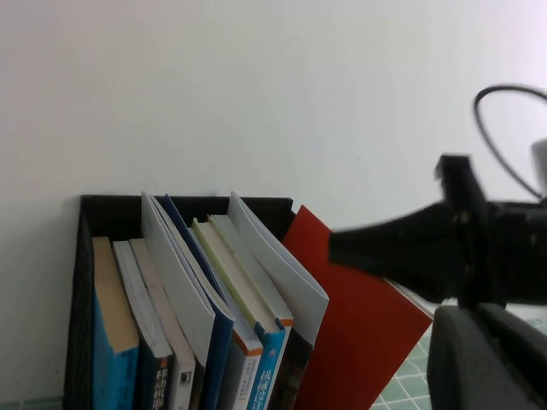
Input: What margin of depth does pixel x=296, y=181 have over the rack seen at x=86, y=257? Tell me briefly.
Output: Pixel x=296, y=181 sits 0.136 m further back.
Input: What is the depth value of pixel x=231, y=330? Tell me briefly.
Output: The depth is 0.359 m.
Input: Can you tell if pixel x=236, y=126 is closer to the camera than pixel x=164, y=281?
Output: no
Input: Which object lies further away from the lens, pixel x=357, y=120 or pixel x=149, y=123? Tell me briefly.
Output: Pixel x=357, y=120, it's more distant.
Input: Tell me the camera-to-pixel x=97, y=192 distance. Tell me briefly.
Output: It's roughly 0.521 m from the lens.
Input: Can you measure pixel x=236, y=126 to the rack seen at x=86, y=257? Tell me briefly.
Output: Looks like 0.198 m.
